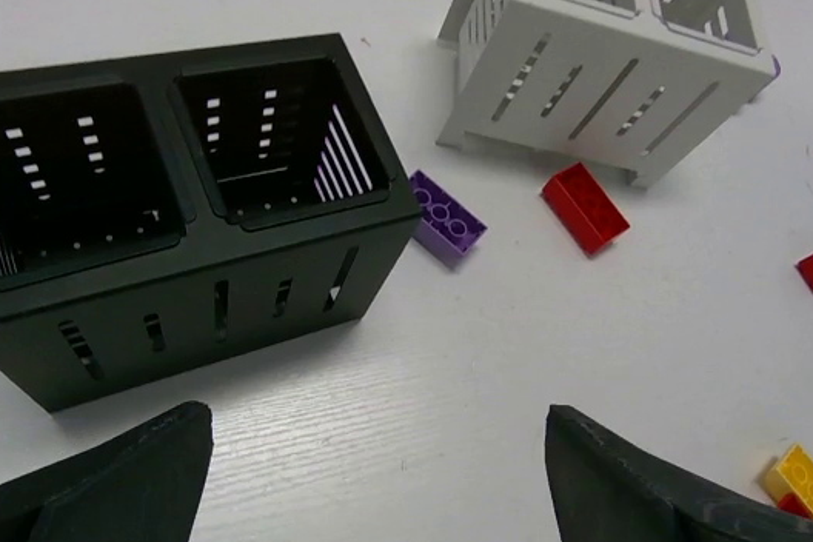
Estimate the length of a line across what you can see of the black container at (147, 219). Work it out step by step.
Actual size ≈ 15.6 cm
Edge pixels: (132, 59), (211, 361)
Apparent size = √((211 − 132)² + (361 − 59)²) = 312 px
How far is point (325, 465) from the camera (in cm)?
35.7
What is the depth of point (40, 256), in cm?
33.3
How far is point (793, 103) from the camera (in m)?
0.603
